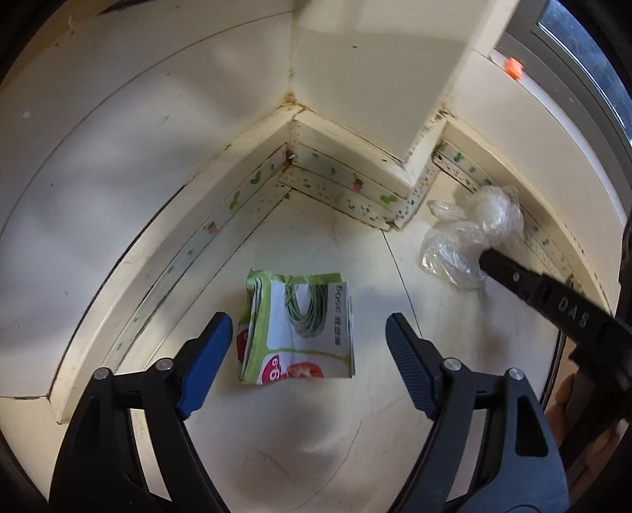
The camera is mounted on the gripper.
Q1. Compare the depth of pixel (472, 283) and pixel (410, 362); which is closer to the camera?
(A) pixel (472, 283)
(B) pixel (410, 362)
A1. B

Q2. For this image, determine the depth of pixel (185, 326).
(A) 3 cm
(B) 13 cm
(C) 6 cm
A2. B

Q3. What's the depth to pixel (229, 306)?
(A) 6 cm
(B) 13 cm
A3. B

Q4. Estimate how far from the lens pixel (380, 291) is.
(A) 15 cm
(B) 22 cm
(C) 32 cm
A4. A

